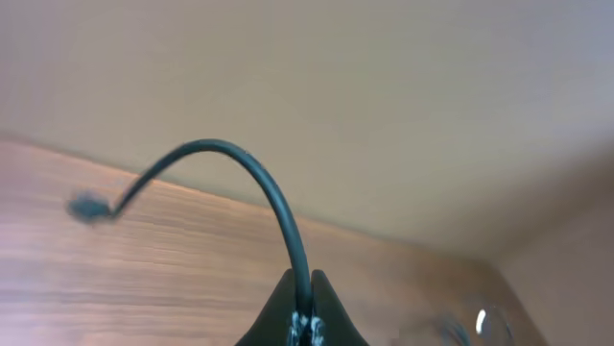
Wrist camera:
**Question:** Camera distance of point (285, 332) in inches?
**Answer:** 2.3

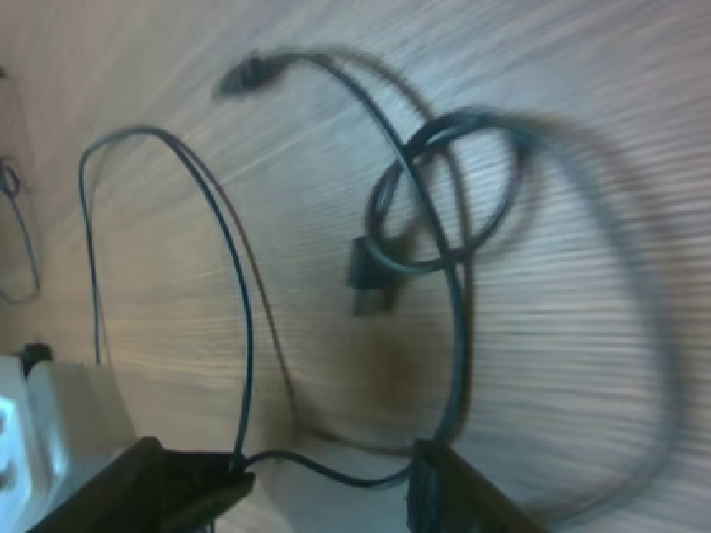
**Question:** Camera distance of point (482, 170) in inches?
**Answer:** 6.1

